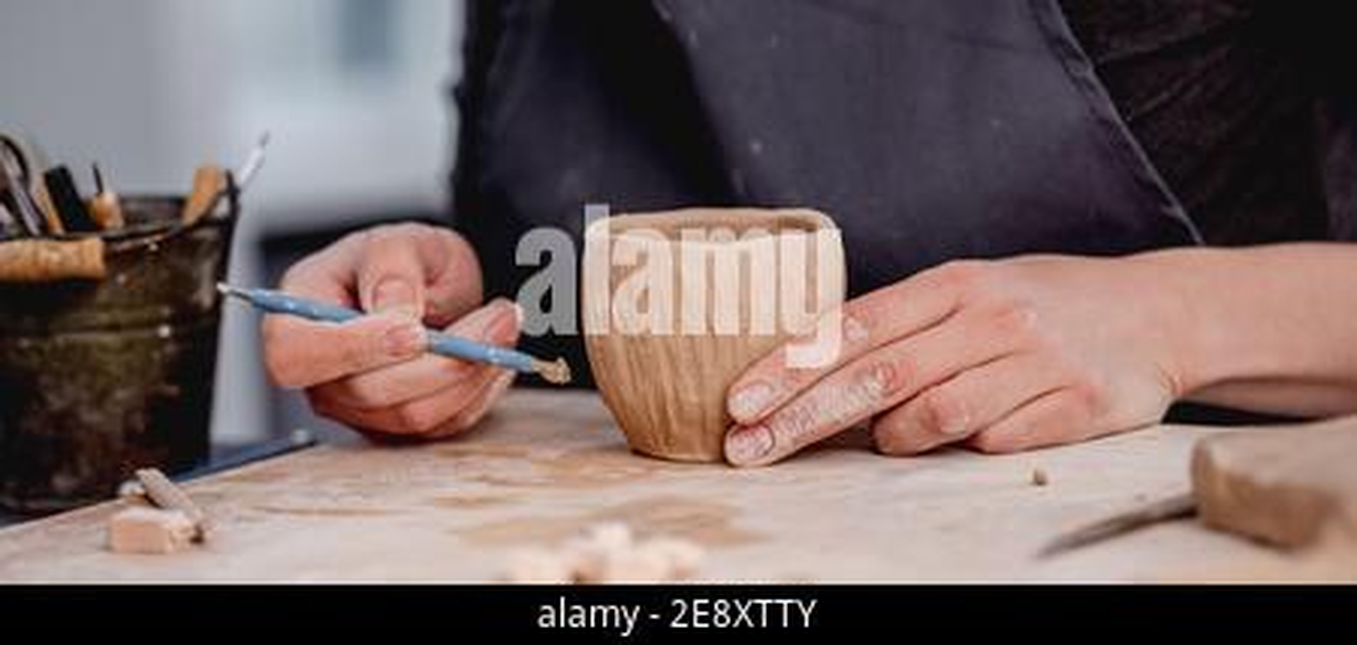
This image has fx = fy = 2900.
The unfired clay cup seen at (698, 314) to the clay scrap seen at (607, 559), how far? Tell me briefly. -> About 6.0 in.
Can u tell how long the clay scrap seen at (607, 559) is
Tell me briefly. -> Around 2.6 in long.
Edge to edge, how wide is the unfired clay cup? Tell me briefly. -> Close to 4.3 in.
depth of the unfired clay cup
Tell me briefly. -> About 43.8 in from the camera.
